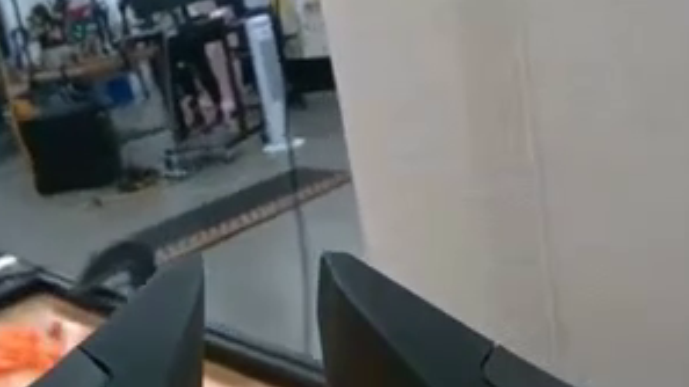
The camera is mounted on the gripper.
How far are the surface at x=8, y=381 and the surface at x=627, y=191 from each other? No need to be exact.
about 22 inches

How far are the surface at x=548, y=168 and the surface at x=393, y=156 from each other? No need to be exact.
about 2 inches

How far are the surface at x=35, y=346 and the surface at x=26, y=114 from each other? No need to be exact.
about 165 inches

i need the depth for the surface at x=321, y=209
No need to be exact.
about 138 inches

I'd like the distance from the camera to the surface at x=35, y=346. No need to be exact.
about 25 inches

